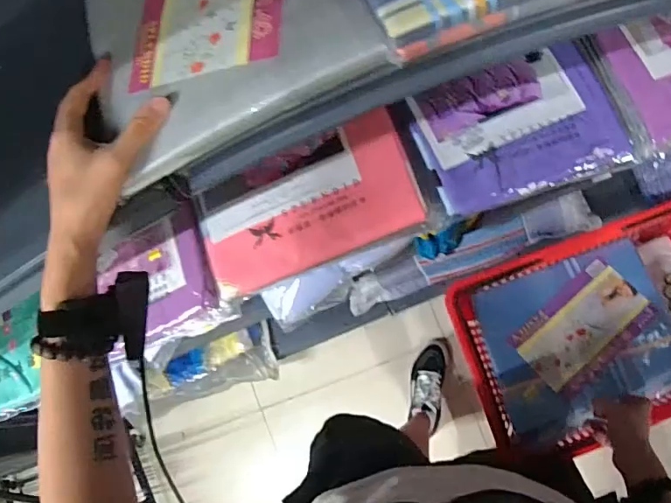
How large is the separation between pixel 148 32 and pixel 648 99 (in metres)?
0.581

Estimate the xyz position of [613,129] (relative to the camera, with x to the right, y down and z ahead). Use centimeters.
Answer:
(35.4, -16.6, 62.1)

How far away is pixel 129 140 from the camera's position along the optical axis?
38.4cm

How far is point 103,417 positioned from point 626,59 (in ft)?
2.312

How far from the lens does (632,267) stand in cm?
76.3

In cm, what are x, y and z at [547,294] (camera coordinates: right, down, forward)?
(33.0, 6.5, 79.1)

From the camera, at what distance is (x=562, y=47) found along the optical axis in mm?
638

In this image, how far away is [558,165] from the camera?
0.626 metres

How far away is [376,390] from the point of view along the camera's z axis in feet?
4.885

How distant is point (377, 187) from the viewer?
25.70 inches

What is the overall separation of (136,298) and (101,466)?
13.9cm

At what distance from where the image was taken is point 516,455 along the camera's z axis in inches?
30.02

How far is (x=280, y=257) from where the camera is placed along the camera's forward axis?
0.660 m

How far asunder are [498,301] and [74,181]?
0.648 meters

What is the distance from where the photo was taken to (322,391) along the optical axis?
5.119ft

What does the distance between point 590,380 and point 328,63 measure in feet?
1.963

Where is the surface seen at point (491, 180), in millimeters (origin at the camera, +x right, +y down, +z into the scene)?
(189, -88, 635)

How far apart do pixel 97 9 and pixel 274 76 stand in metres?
0.234
